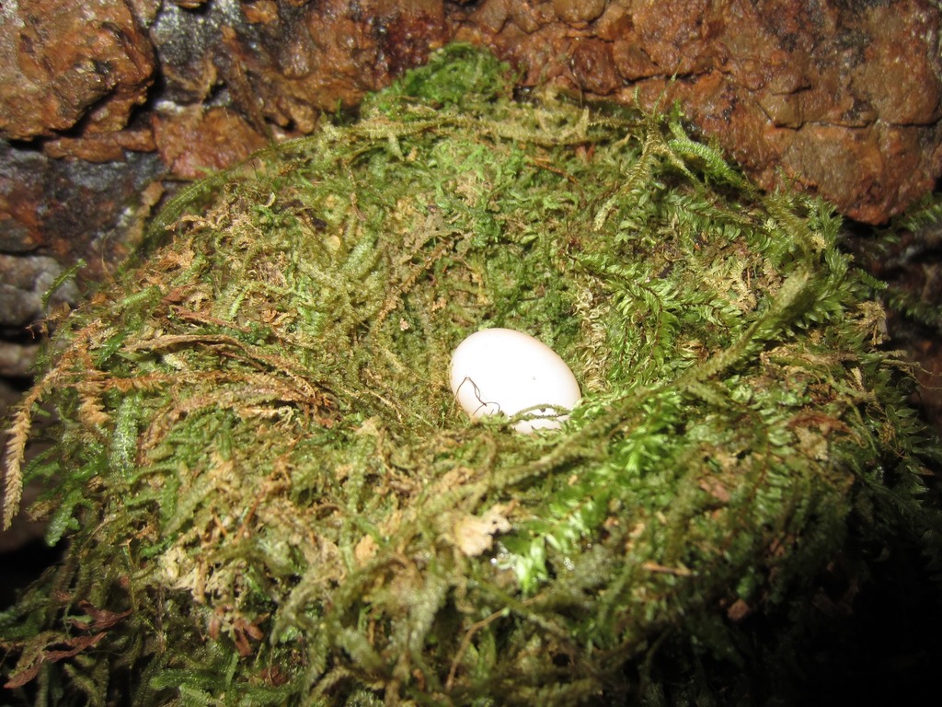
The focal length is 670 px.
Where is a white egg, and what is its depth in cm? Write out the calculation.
Pixel: (512, 379)
Endpoints: (452, 357), (578, 400)
Size in pixels = √((578 − 452)² + (400 − 357)²) = 133 px
Actual size ≈ 2.4 cm
Depth = focal length × actual size ÷ size in pixels = 670 × 2.4 ÷ 133 = 12.1 cm
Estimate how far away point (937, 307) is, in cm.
12.6
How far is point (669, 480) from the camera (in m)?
0.10
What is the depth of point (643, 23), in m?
0.13
